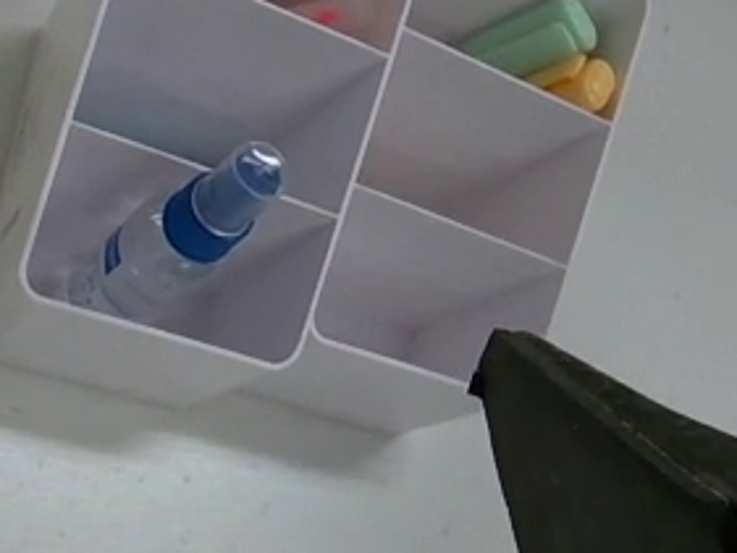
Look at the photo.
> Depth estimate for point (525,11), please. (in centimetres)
39.2
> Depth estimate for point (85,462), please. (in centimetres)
34.9
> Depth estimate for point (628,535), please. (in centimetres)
10.5
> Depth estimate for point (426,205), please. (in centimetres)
43.7
